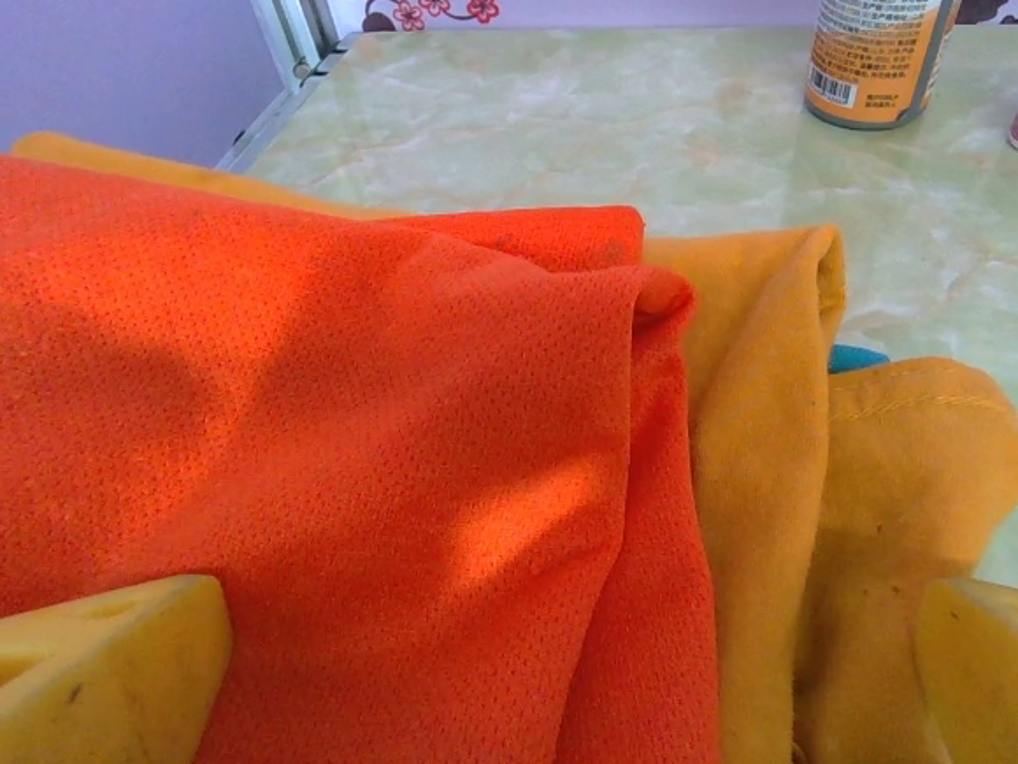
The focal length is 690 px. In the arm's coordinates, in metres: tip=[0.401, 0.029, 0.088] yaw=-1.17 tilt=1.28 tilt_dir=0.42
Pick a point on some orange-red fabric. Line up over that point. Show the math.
Orange-red fabric: at (408, 429)
Going straight down, the gripper lands at: (572, 587)
Offset right in the picture ≈ -0.025 m
Offset up in the picture ≈ 0.019 m
Picture right, in the arm's axes = (cos(yaw), sin(yaw)) = (cos(-1.17), sin(-1.17)) = (0.390, -0.921)
Picture up, in the arm's axes = (-sin(yaw), cos(yaw)) = (0.921, 0.390)
Move = offset right · picture right + offset up · picture up = -0.025 · (0.390, -0.921) + 0.019 · (0.921, 0.390) = (0.008, 0.030) m
Goal = tip + move = (0.401, 0.029) + (0.008, 0.030) = (0.409, 0.059) m
Distance to move = √(0.008² + 0.030²) = 0.031 m
Already lined up (within 0.02 m)? 0.031 ≥ 0.02, so no
